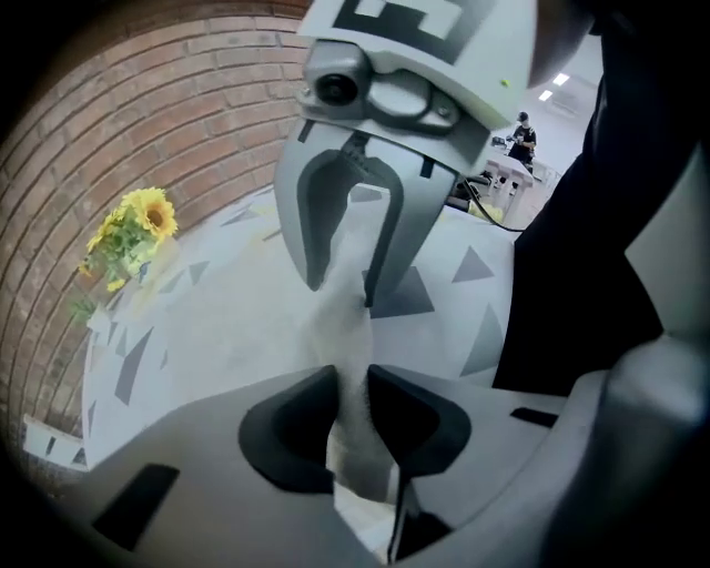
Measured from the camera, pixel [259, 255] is 0.218 meters away.
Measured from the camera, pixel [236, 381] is 0.113 meters away.
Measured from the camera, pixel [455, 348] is 0.119 meters away.
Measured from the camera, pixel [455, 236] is 0.211 meters away.
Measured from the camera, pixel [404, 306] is 0.149 meters away.
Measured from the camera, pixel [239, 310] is 0.160 meters away.
